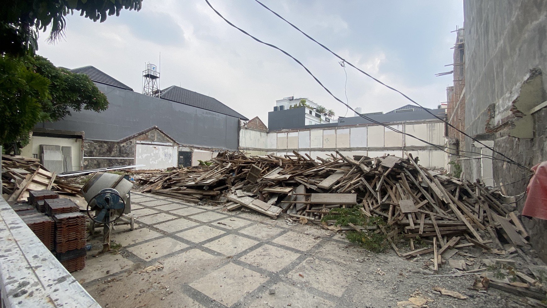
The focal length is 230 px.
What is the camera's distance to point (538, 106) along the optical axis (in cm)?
330

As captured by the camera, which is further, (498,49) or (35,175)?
(35,175)

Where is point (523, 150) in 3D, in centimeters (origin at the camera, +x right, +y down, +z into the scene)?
(407, -5, 382)

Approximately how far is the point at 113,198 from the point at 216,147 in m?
20.7

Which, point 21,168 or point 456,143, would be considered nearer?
point 21,168

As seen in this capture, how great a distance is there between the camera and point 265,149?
29.0 meters

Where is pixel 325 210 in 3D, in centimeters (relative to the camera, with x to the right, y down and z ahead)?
(138, 151, 627)

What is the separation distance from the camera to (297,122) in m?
34.7

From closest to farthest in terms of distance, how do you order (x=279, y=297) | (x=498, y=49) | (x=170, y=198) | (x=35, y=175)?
(x=279, y=297), (x=498, y=49), (x=35, y=175), (x=170, y=198)

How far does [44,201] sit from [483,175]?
32.5 ft

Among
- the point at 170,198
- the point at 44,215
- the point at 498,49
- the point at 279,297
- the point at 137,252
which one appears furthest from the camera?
the point at 170,198

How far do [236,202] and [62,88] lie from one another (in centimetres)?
1101

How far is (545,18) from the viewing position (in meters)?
3.15

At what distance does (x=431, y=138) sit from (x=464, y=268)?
65.6 ft

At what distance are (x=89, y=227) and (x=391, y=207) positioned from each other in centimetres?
659

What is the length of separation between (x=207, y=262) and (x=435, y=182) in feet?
17.8

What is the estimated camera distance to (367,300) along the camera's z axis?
2.90 m

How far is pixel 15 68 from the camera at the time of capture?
4598mm

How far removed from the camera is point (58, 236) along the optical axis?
316cm

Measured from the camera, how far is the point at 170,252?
13.7 ft

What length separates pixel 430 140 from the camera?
20.3 meters

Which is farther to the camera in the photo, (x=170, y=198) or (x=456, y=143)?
(x=456, y=143)

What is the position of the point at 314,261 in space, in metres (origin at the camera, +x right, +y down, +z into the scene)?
(0.68, 1.80, 3.91)
